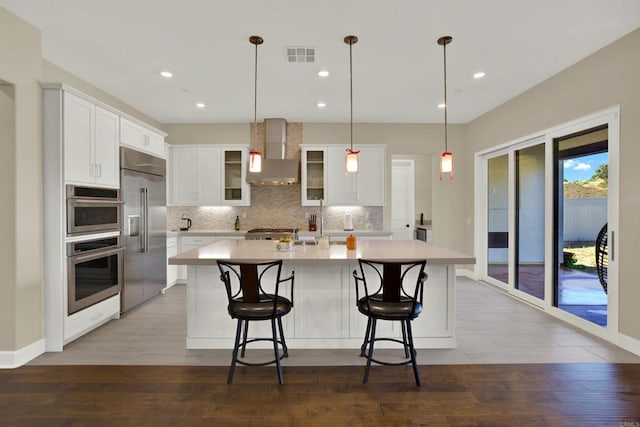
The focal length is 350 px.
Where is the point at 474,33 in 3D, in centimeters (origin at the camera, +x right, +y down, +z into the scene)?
(141, -165, 320)

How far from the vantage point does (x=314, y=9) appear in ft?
9.27

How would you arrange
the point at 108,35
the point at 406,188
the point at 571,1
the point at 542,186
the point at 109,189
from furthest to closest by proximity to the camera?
the point at 406,188
the point at 542,186
the point at 109,189
the point at 108,35
the point at 571,1

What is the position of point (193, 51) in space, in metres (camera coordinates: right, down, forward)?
(-1.30, -1.66, 3.58)

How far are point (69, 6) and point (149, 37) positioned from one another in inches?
24.8

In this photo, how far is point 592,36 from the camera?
10.6 ft

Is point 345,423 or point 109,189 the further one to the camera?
point 109,189

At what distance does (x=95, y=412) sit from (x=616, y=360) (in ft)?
13.4

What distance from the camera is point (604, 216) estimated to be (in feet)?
12.0

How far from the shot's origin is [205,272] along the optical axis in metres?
3.17

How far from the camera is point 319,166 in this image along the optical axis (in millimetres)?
6188

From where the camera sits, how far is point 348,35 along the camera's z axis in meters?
3.23

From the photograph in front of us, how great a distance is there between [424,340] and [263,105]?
4.00 metres

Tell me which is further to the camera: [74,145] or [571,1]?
[74,145]

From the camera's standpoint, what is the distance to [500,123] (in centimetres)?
535

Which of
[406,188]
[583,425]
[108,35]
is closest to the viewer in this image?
[583,425]

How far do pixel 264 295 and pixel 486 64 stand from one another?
11.3ft

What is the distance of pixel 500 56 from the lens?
3.67 metres

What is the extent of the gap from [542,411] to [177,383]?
8.39ft

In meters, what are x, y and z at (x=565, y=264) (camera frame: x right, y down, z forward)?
(2.97, 0.62, 4.22)

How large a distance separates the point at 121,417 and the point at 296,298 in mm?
1523

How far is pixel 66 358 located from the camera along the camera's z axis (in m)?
3.05
